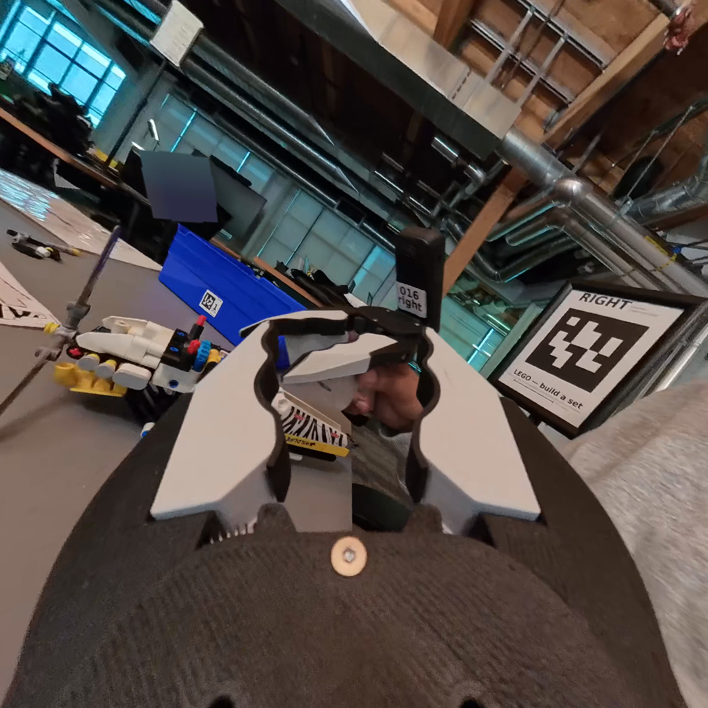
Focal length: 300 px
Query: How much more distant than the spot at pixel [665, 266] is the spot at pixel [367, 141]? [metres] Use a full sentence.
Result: The depth of the spot at pixel [367, 141] exceeds that of the spot at pixel [665, 266] by 2.14 meters.
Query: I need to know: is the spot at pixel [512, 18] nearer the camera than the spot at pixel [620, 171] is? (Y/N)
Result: Y
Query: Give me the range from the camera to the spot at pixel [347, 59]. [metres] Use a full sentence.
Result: From where the picture was taken, the spot at pixel [347, 59] is about 3.25 meters away.
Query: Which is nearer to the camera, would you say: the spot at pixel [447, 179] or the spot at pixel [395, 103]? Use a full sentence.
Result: Comparing the spot at pixel [447, 179] and the spot at pixel [395, 103], the smaller distance from the camera belongs to the spot at pixel [395, 103].
